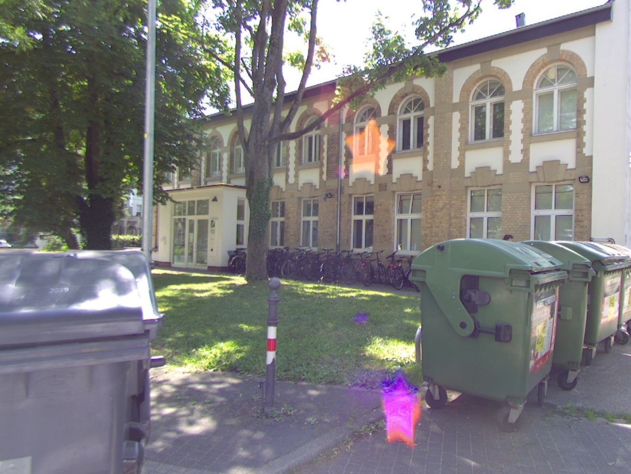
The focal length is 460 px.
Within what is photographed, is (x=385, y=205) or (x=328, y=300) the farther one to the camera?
(x=385, y=205)

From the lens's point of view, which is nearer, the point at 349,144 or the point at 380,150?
the point at 380,150

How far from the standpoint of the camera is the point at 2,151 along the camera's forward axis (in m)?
14.0

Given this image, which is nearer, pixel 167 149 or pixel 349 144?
pixel 167 149

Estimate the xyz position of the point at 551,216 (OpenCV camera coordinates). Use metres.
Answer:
(7.19, -0.61, 13.43)

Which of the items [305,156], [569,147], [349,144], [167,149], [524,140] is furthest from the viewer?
[305,156]

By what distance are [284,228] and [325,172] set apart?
129 inches

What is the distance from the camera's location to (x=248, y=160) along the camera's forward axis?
46.3 ft

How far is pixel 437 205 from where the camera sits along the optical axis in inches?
604

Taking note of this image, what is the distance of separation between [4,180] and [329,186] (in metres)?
10.7

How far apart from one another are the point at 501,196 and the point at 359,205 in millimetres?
7303

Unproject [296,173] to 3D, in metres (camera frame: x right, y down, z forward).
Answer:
(-0.79, -2.68, 20.24)

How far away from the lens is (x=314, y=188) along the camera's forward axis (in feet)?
63.9

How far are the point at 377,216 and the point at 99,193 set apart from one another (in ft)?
32.6

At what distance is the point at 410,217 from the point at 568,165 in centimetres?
554

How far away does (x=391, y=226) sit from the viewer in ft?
55.2

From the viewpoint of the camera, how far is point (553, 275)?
11.5ft

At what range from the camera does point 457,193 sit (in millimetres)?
14952

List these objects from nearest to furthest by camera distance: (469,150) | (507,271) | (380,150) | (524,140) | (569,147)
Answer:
1. (507,271)
2. (569,147)
3. (524,140)
4. (469,150)
5. (380,150)

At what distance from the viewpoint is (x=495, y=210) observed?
1430 cm

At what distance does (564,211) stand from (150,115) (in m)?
11.9

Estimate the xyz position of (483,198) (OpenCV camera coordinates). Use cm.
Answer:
(569, -127, 1514)

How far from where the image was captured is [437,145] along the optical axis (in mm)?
15386
